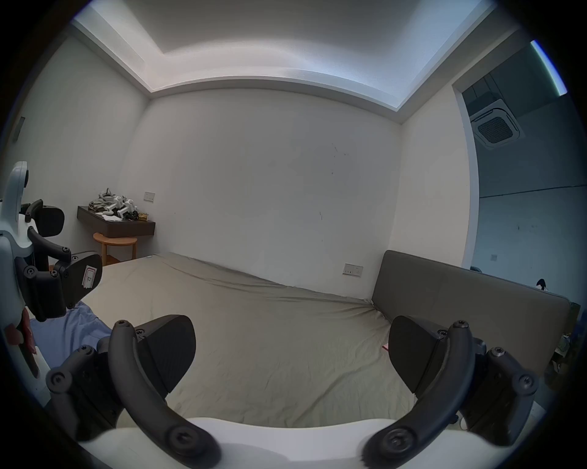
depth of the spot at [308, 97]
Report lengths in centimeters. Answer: roughly 138.4 centimetres
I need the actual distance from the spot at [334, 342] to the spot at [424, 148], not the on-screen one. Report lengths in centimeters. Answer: roughly 154.8 centimetres
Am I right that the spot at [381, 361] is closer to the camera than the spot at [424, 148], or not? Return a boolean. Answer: true
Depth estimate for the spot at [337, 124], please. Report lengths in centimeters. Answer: roughly 140.3 centimetres
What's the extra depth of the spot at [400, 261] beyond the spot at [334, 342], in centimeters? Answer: roughly 39.5 centimetres
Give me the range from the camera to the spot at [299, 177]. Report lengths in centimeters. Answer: roughly 142.9 centimetres
